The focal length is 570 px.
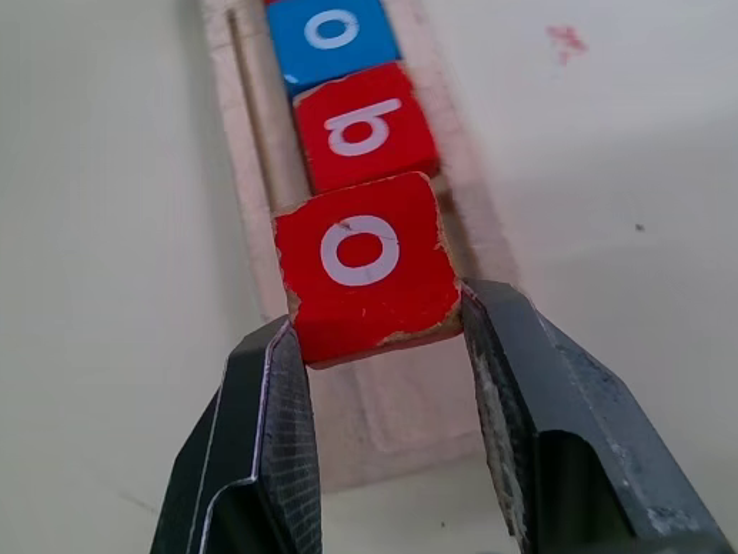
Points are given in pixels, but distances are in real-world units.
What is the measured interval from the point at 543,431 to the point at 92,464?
98mm

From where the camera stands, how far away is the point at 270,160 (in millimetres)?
141

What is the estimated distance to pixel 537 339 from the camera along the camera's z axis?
0.246 feet

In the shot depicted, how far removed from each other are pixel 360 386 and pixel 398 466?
0.018 meters

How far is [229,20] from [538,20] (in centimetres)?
8.8

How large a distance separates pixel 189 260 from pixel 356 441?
0.059m

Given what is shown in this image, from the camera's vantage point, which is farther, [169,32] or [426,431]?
[169,32]

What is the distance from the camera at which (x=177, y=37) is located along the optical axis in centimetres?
15.8

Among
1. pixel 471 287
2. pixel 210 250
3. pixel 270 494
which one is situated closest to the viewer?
pixel 270 494

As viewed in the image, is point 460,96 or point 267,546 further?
point 460,96

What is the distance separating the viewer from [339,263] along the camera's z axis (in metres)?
0.102

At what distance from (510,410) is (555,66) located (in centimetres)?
12.2

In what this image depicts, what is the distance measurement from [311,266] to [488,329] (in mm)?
36

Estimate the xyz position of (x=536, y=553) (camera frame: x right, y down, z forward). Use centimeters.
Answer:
(2.0, 3.3, 6.7)

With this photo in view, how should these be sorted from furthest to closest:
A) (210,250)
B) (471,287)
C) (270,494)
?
(210,250)
(471,287)
(270,494)

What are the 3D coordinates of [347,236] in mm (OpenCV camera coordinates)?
(-4, -7, 104)

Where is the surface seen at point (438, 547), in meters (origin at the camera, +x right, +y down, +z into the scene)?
(0.014, 0.053, 0.109)

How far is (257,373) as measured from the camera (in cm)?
7.7

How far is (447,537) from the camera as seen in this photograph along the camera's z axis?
0.110 meters

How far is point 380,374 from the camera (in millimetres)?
123

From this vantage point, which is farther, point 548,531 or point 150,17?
point 150,17

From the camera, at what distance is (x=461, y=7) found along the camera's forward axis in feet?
0.538

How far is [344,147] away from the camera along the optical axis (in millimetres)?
137
